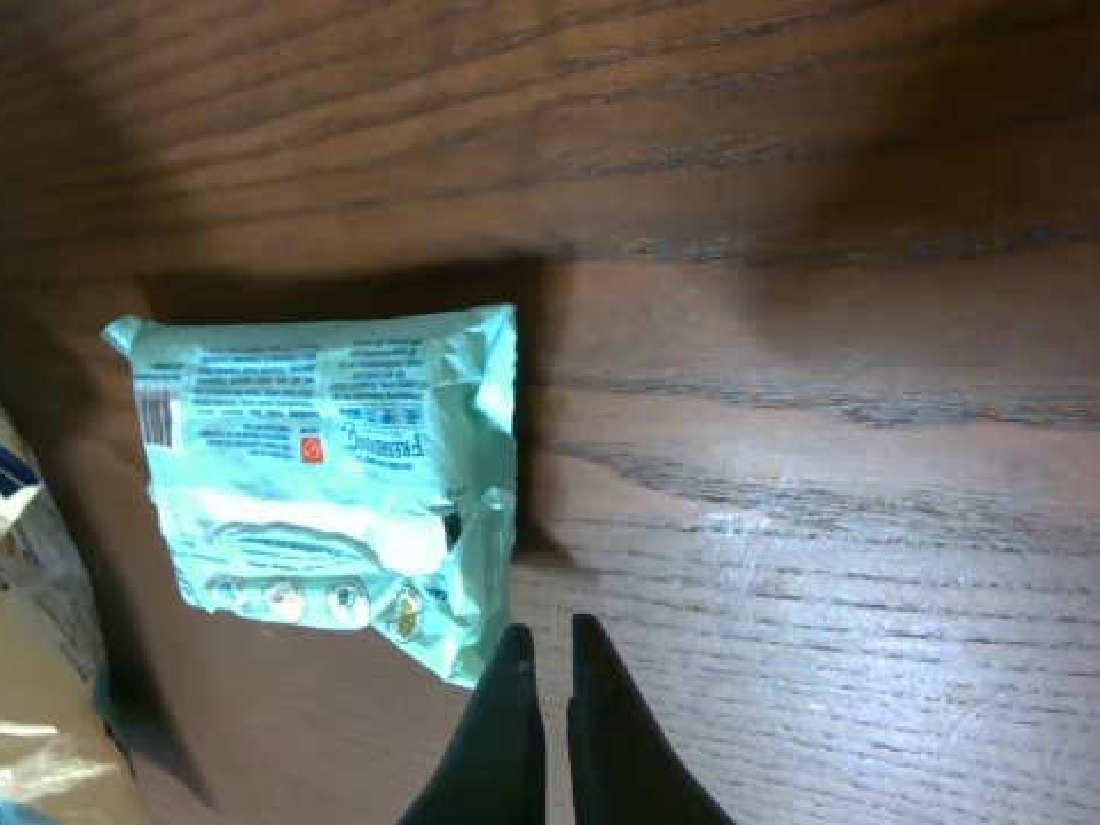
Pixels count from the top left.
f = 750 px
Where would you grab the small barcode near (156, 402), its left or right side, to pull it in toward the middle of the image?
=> Right.
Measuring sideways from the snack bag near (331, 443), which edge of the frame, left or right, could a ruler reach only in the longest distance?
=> Right.
